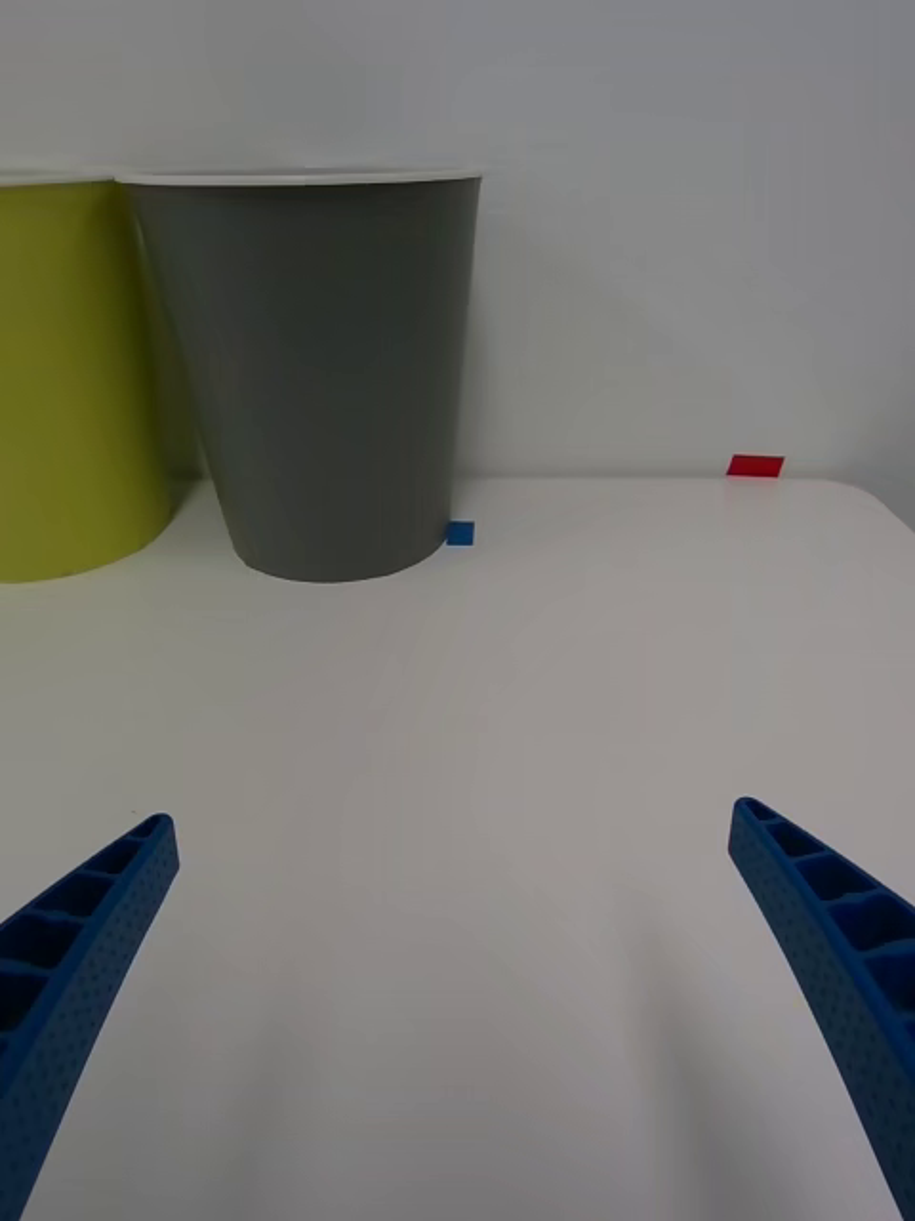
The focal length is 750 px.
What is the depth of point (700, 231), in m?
0.526
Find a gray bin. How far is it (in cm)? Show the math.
Pixel: (323, 363)
Edges: (299, 176), (299, 580)
Apparent span = 580 - 176 = 404 px
Physical span ~ 23.1 cm
Distance from the camera = focal length * physical span / apparent span = 750 * 23.1 / 404 = 42.9 cm
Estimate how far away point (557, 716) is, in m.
0.366
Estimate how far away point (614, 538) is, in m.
0.529
